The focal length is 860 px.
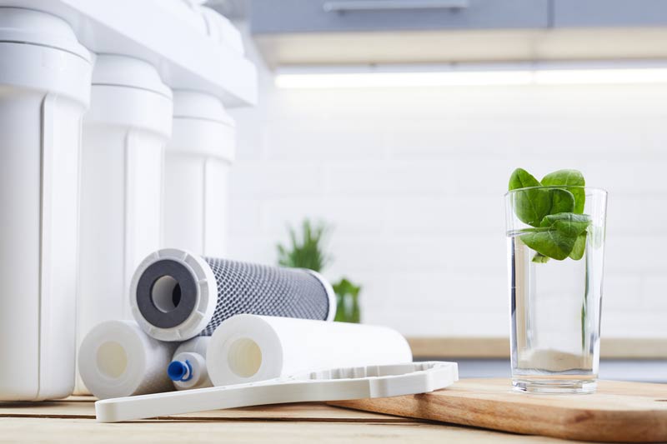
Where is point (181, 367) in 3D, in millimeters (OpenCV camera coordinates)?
(-133, 128, 756)

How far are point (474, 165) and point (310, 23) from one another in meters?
0.67

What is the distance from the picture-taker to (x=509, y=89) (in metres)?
2.39

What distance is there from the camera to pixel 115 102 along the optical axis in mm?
876

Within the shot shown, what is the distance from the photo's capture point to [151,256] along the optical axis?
79 centimetres

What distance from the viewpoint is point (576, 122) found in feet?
7.78

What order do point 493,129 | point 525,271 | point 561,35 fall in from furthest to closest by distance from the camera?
point 493,129 > point 561,35 > point 525,271

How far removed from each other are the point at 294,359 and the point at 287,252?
159cm

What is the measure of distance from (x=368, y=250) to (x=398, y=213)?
13cm

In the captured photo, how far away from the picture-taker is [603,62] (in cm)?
228

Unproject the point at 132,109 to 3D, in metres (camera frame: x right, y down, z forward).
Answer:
(-0.20, -0.11, 0.88)

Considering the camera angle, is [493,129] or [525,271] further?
[493,129]

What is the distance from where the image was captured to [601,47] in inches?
83.4

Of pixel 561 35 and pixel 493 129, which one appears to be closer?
pixel 561 35

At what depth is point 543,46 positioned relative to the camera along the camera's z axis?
2121mm

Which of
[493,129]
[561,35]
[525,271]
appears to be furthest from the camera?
[493,129]

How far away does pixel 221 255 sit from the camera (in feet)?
3.59

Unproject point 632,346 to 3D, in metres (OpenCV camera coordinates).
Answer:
(0.65, 0.27, 1.87)

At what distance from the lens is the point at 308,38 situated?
6.66 ft

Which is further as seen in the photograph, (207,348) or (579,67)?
(579,67)

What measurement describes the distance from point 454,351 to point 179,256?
1238 mm

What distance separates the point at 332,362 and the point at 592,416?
1.12ft

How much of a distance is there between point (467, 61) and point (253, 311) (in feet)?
5.22
